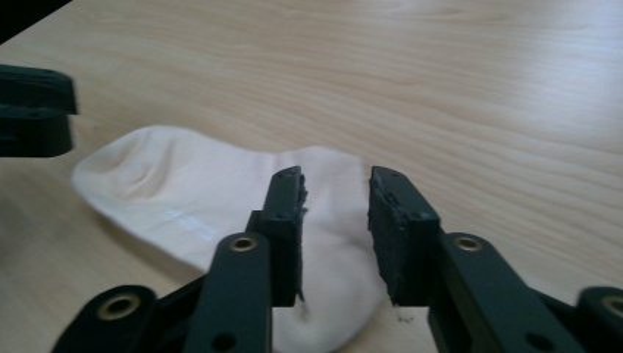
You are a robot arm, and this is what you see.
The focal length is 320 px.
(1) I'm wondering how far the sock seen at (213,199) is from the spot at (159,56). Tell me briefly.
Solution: About 192 mm.
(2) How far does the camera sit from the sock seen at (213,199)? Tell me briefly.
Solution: 180 mm, roughly.
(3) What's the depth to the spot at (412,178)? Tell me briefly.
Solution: 173 mm or so.
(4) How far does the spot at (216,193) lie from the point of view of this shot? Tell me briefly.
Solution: 182 mm.
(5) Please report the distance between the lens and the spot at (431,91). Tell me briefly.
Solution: 208 mm, roughly.
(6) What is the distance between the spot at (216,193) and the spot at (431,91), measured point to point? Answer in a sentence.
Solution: It comes to 149 mm.
